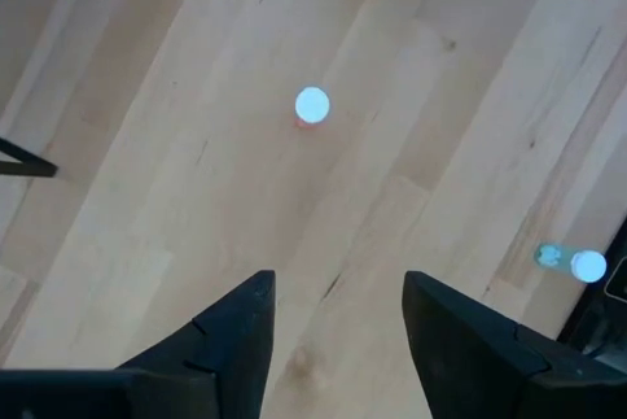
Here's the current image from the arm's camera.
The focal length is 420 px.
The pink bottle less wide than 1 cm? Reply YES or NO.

NO

